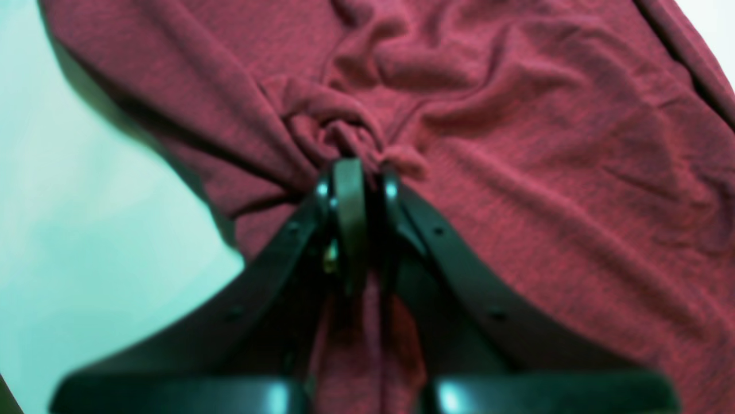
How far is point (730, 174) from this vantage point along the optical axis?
0.478 feet

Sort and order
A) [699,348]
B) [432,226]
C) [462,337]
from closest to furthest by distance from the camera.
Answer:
[462,337] < [432,226] < [699,348]

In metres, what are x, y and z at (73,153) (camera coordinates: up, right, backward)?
(0.028, -0.152, -0.160)

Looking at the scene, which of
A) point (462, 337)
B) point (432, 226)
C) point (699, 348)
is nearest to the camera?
point (462, 337)

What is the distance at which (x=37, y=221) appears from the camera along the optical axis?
151mm

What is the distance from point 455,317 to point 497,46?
157 mm

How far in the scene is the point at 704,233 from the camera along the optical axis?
0.469 ft

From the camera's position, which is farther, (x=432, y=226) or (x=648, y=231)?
(x=648, y=231)

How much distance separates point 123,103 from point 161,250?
7.7 cm

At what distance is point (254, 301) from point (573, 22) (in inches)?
7.89

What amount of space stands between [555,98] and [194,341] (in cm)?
18.2

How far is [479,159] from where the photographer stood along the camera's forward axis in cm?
15.6

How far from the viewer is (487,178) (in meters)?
0.154

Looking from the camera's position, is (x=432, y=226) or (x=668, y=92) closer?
(x=432, y=226)

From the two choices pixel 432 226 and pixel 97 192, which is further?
pixel 97 192

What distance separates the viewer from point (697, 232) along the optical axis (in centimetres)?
14.3

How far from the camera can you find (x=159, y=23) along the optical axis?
0.150 metres

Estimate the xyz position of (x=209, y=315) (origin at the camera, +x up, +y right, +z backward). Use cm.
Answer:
(-2.0, -2.9, -5.7)

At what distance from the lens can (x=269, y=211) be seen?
13.4 cm

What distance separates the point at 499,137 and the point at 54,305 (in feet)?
0.745

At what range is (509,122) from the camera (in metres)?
0.161

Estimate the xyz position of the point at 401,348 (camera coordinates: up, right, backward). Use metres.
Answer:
(-0.055, 0.013, -0.123)

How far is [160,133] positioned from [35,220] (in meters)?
0.077
